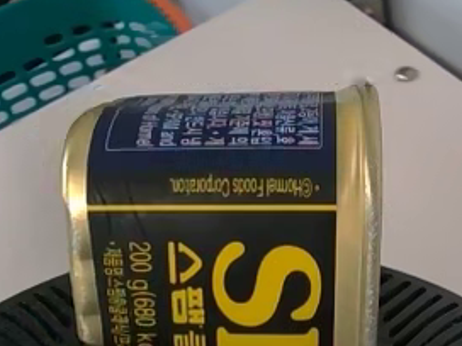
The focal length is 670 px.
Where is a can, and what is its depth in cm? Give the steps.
Position in the image: (225, 211)
Edges: (77, 328), (376, 328)
Size in pixels = 376 - 77 = 299 px
Real size ≈ 4.5 cm
Depth = focal length · real size / size in pixels = 670 · 4.5 / 299 = 10.1 cm
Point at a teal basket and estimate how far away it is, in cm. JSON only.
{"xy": [39, 46], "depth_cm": 69.4}
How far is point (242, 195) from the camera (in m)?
0.093
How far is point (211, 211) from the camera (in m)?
0.093
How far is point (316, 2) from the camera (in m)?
0.500
